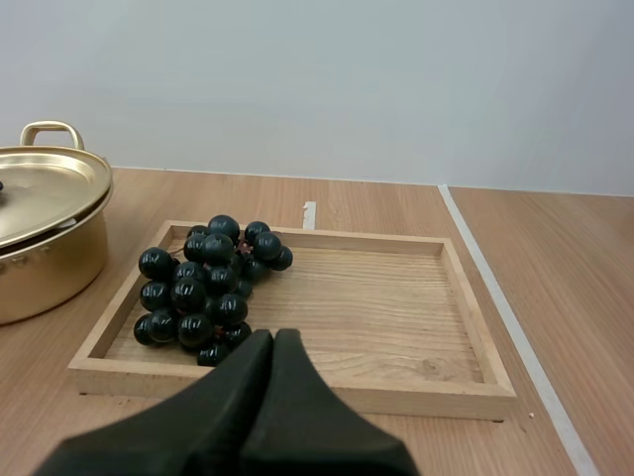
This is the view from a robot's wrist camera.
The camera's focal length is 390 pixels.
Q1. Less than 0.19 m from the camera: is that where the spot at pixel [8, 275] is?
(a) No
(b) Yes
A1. (a)

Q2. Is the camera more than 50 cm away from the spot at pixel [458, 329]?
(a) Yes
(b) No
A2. (b)

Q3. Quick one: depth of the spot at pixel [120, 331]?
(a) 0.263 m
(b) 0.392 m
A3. (a)

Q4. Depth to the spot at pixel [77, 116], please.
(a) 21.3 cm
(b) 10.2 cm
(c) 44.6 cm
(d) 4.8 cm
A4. (c)

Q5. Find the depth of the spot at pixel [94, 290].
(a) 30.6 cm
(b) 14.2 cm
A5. (a)

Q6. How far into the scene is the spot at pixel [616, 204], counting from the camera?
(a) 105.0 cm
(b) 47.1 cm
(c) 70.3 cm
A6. (b)

